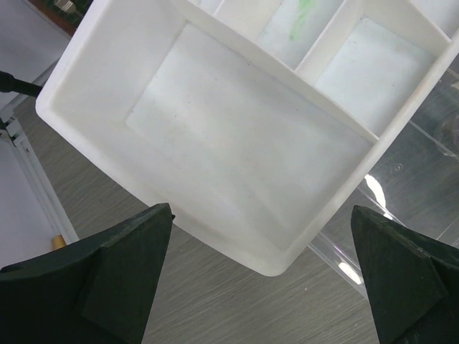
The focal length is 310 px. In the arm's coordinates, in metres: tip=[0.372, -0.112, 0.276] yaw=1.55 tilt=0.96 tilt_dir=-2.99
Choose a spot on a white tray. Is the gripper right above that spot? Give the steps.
White tray: at (237, 109)
Spot straight below the gripper: (311, 200)
Gap right in the picture ≈ -0.026 m
Gap up in the picture ≈ 0.064 m
Picture right, in the arm's axes = (cos(yaw), sin(yaw)) = (cos(1.55), sin(1.55)) = (0.021, 1.000)
Picture up, in the arm's axes = (-sin(yaw), cos(yaw)) = (-1.000, 0.021)
Move = gap right · picture right + gap up · picture up = -0.026 · (0.021, 1.000) + 0.064 · (-1.000, 0.021) = (-0.065, -0.025) m
New position = tip + move = (0.372, -0.112) + (-0.065, -0.025) = (0.307, -0.137) m
Length of the move = √((-0.065)² + (-0.025)²) = 0.070 m
Lined up (within 0.02 m)? 0.070 ≥ 0.02, so no
